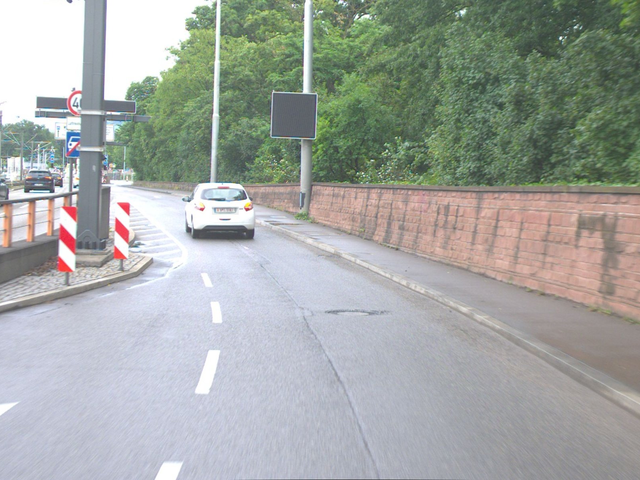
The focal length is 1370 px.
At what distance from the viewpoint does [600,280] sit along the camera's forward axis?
18.4 meters

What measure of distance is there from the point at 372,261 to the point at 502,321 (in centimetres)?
1109

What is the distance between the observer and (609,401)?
37.4 ft

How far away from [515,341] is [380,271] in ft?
36.7

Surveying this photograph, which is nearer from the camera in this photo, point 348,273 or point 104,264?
point 104,264

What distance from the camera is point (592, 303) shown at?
18.7m

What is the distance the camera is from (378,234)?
35.3 meters

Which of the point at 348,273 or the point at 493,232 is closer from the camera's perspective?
the point at 493,232

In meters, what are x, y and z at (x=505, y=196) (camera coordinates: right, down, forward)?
(3.23, -0.76, 23.88)

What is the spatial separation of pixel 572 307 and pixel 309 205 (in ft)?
93.2

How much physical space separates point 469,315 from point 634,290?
8.36 feet

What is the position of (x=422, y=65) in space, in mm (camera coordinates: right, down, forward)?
(3544, -5999, 47235)

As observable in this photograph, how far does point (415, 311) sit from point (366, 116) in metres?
31.3

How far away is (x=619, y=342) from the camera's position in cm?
1567

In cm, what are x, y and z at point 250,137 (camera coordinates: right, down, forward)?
(-376, -550, 7384)

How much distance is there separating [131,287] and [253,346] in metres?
8.58

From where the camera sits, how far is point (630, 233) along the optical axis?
17436 millimetres

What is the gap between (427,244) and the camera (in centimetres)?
2967

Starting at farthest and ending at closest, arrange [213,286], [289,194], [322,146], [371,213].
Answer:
1. [289,194]
2. [322,146]
3. [371,213]
4. [213,286]

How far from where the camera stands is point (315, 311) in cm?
2002

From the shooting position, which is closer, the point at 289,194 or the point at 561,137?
the point at 561,137

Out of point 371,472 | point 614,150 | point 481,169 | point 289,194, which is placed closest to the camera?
point 371,472

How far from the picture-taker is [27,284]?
847 inches
